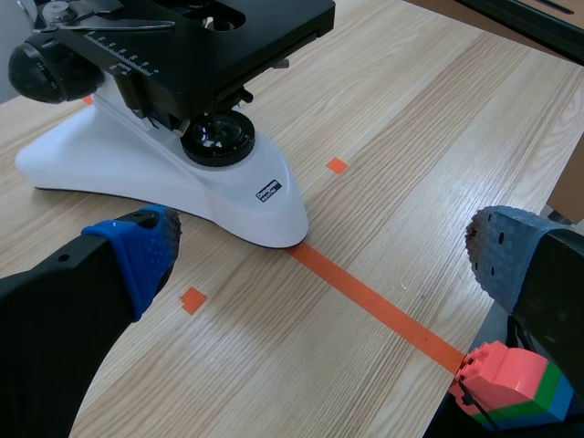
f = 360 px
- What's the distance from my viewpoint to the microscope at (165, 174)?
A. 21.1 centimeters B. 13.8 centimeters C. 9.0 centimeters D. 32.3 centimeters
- D
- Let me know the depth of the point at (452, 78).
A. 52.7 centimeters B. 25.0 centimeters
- A
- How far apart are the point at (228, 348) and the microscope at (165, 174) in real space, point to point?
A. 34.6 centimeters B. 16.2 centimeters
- B
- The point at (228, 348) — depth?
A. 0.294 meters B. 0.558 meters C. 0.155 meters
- A
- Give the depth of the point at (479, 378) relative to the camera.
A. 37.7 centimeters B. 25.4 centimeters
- B
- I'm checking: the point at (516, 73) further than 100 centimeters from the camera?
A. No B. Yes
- A
